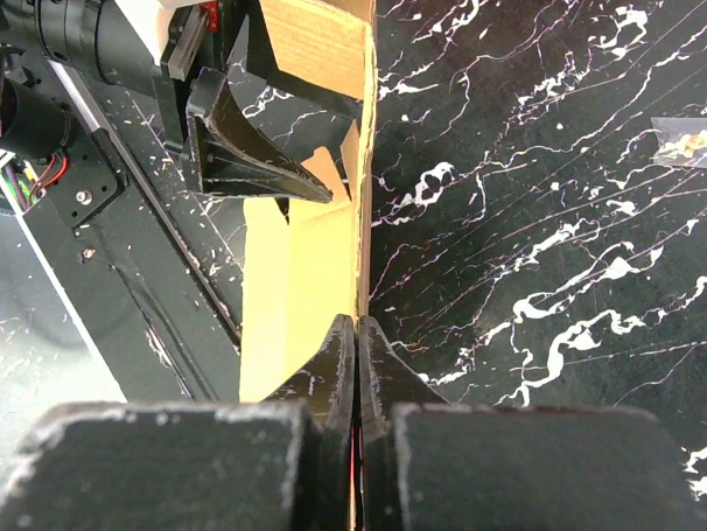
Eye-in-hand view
So is point (277, 267) further from the camera than 49 cm, would you say? Write 1 for yes and 0 for no.
Answer: 0
What's the z-distance of point (645, 440) from the camera?
Answer: 3.2 cm.
Let me know how far beyond point (228, 137) point (72, 288) sits along the viewing direction.
Answer: 23.3 cm.
how far is point (277, 267) from point (47, 329) in real life
Answer: 26.7 cm.
